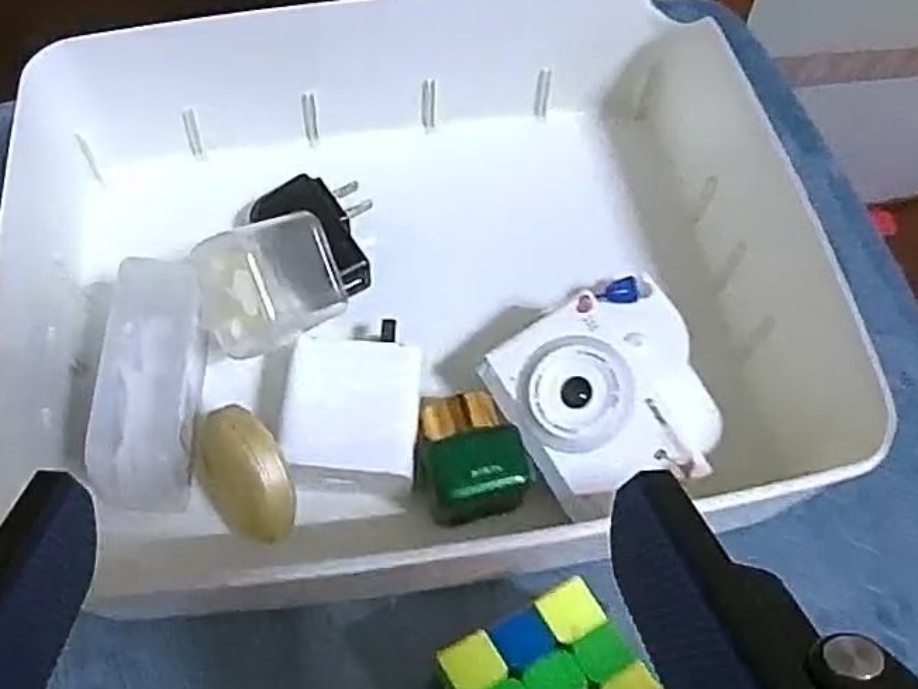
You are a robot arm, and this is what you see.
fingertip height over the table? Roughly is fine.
20 cm
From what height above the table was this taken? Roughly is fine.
33 cm
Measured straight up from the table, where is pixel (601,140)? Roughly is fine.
0 cm
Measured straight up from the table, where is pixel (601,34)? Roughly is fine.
5 cm
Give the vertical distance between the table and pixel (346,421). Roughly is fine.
3 cm
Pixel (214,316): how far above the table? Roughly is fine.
4 cm
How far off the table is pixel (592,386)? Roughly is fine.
3 cm
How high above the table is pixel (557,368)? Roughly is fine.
3 cm
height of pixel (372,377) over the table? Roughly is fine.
3 cm
